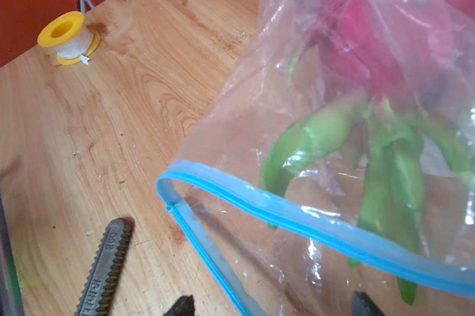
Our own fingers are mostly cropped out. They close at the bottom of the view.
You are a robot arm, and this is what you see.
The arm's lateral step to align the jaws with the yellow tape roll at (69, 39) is 24 centimetres to the left.
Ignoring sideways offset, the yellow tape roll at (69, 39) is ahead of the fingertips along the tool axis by 26 centimetres.
